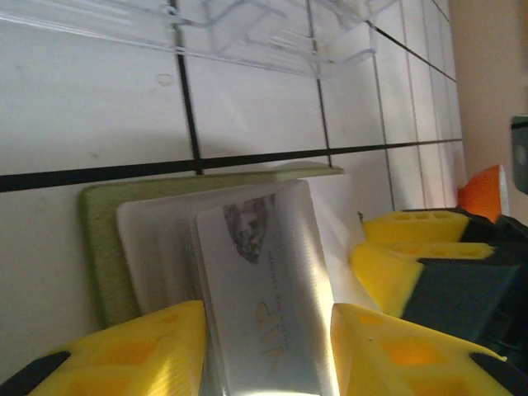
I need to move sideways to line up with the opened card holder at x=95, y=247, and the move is 4.7 centimeters left.
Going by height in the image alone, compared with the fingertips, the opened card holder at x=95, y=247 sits higher.
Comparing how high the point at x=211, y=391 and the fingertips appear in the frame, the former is lower.
